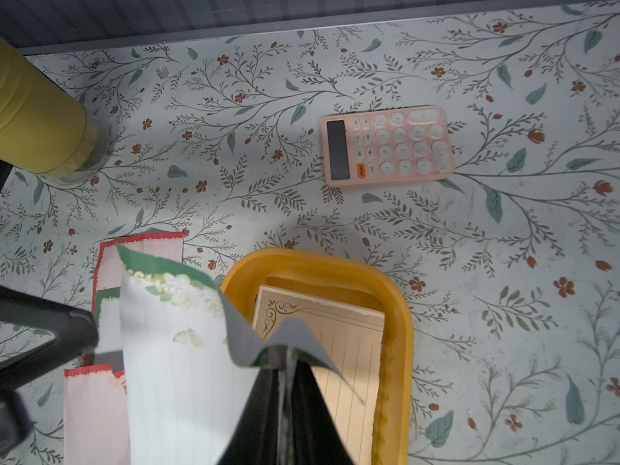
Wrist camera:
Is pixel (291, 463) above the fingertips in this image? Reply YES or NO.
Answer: NO
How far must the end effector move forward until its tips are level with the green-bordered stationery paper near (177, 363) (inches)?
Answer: 0.7
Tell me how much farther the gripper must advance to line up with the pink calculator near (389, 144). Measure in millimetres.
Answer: 251
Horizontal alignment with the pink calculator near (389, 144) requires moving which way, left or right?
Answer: right
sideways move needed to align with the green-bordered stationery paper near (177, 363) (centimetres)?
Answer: left by 5.1
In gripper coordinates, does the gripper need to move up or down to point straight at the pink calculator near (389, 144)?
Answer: up
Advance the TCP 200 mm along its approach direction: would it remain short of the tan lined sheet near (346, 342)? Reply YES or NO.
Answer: NO
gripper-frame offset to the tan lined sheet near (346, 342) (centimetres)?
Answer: right by 5.5, down by 11.9, forward by 12.0
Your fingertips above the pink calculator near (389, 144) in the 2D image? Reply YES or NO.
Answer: NO
